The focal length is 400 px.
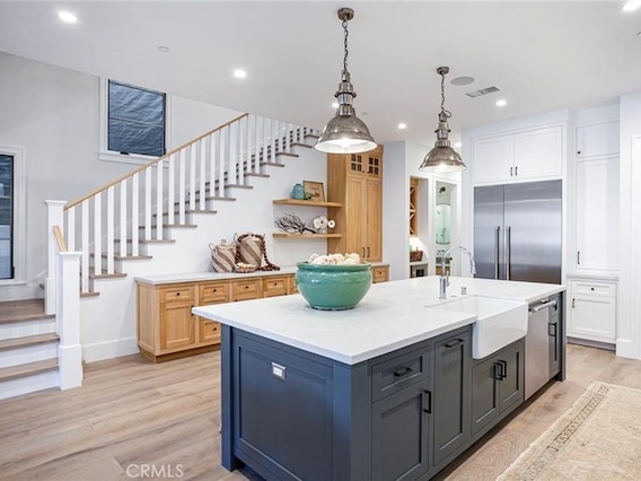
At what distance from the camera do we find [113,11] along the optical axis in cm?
278

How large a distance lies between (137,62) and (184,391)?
9.51 ft

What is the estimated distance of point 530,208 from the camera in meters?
4.99

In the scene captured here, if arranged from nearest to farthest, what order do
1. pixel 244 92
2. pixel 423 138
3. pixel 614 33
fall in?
1. pixel 614 33
2. pixel 244 92
3. pixel 423 138

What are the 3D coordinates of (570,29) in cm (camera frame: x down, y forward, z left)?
(-156, 288, -186)

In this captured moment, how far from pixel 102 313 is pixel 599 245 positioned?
18.8ft

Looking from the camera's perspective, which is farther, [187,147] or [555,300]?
[187,147]

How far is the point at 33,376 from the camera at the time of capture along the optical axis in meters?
3.45

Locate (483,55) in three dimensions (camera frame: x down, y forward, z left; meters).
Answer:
(-1.56, 3.32, -1.38)

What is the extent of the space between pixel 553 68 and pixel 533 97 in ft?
2.63

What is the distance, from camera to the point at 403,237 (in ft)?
21.4

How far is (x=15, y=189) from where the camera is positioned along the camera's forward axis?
195 inches

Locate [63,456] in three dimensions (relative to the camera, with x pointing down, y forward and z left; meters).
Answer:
(1.29, 2.44, 1.53)

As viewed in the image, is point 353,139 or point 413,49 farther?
point 413,49

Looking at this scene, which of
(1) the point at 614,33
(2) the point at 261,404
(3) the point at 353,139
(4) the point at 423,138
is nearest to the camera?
(2) the point at 261,404

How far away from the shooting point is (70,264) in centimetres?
359

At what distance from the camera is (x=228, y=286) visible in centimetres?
466

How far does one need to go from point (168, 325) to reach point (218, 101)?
2533mm

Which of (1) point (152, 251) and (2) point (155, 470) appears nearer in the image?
(2) point (155, 470)

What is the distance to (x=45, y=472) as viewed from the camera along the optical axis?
2.28 metres

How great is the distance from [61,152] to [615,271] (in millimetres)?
6968

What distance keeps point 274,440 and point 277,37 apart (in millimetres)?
2789

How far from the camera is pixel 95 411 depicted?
305 centimetres
